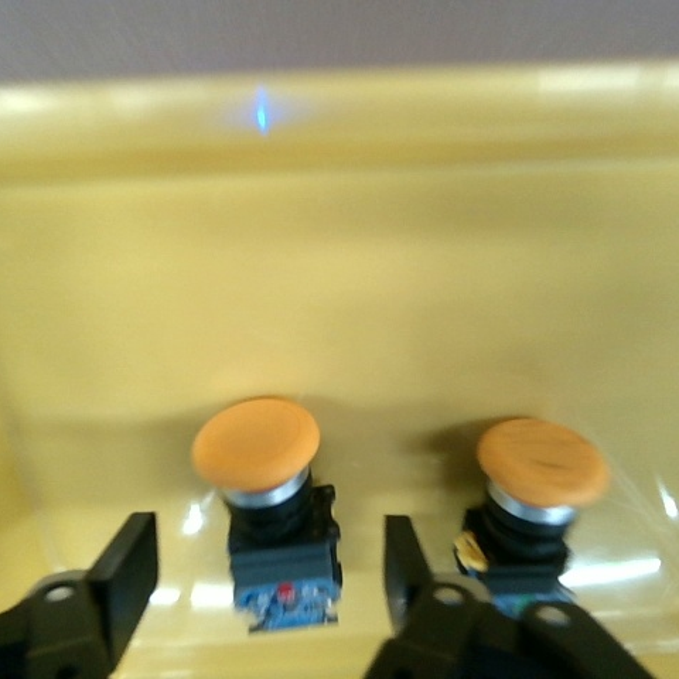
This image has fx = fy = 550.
is the yellow tray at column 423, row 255 more right than the gripper fingers
(Y/N)
Answer:
Y
Which way, and how far, should the hand shift sideways to be centered on the orange-yellow cap at column 259, row 442? In centimeters, please.
Answer:
0.5cm left
if the hand moves 3cm straight ahead, does it still fall short of the yellow tray
(Y/N)
Answer:
N
Forward distance along the approach axis, fingertips to the orange-yellow cap at column 259, row 442? In centimeters, please.
Answer:
0.7cm
Going by the picture from the wrist, should the gripper shift up or shift down to point at the orange-yellow cap at column 259, row 442?
Answer:
Up
